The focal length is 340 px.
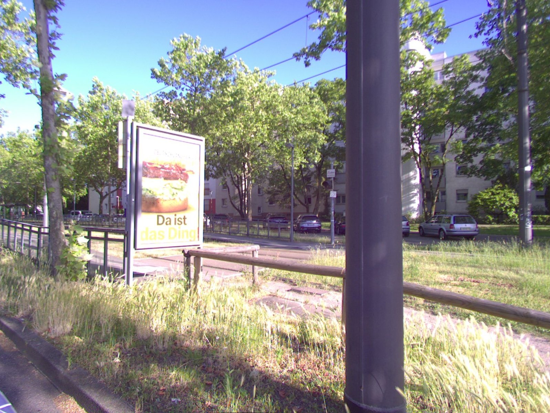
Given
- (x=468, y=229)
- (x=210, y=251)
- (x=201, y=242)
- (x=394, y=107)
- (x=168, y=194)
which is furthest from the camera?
(x=468, y=229)

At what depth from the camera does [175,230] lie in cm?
573

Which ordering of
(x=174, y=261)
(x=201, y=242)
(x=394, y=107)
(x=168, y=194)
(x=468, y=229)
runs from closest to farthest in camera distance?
(x=394, y=107), (x=168, y=194), (x=201, y=242), (x=174, y=261), (x=468, y=229)

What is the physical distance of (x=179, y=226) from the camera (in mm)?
5773

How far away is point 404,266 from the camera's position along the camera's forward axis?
898cm

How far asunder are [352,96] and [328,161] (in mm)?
39985

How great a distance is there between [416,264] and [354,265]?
1865mm

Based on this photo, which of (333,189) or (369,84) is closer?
(369,84)

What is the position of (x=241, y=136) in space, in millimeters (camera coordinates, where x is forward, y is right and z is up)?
(25552, -2544, 5089)

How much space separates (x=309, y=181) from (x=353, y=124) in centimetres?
4368

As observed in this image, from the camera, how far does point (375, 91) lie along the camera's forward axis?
1983 mm

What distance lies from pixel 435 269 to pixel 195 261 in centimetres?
620

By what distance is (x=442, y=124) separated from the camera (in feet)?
118

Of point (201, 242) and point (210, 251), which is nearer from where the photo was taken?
point (210, 251)

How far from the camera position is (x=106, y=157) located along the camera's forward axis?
34.0m

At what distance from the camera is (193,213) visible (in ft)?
19.7

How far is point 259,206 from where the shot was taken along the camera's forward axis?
175ft

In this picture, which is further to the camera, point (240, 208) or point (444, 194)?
point (240, 208)

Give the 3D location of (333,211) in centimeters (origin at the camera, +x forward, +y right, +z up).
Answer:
(4753, 791, -66)

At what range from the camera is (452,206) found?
40.0 meters

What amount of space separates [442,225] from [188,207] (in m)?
18.9

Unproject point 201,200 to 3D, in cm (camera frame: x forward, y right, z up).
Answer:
(610, -133, 11)

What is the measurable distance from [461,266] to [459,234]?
39.0ft
